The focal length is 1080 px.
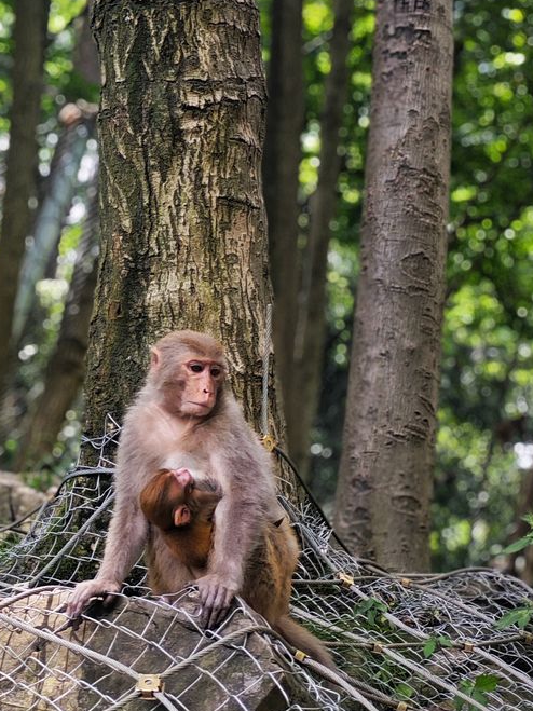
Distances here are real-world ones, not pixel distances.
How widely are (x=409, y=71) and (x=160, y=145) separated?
1927mm

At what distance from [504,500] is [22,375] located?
6050mm

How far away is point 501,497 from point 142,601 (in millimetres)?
10621

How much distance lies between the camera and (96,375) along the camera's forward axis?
14.3ft

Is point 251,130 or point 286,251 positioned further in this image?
point 286,251

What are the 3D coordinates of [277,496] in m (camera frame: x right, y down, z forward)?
(0.04, 0.50, 3.85)

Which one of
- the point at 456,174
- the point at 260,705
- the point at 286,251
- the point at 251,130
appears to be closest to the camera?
the point at 260,705

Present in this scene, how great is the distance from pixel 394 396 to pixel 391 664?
180 cm

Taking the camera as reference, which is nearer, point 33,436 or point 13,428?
point 33,436

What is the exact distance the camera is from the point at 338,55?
28.0ft

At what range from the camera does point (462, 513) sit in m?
12.8

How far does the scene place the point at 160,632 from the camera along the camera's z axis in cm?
310

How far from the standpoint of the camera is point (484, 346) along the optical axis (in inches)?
546

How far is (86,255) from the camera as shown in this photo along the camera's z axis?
8930 mm

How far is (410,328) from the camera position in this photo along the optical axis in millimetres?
5546

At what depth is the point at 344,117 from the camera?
1070 centimetres

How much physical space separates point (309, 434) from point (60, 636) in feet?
19.4

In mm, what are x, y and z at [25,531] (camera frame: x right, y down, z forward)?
(-1114, 812, 5010)

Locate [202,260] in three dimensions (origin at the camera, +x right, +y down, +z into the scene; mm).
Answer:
(-252, -373, 4232)

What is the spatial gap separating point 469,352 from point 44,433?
6.69m

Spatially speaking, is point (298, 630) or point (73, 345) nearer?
point (298, 630)

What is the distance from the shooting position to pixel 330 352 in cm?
1232

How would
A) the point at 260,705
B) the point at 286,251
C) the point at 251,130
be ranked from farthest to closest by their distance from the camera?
the point at 286,251 → the point at 251,130 → the point at 260,705
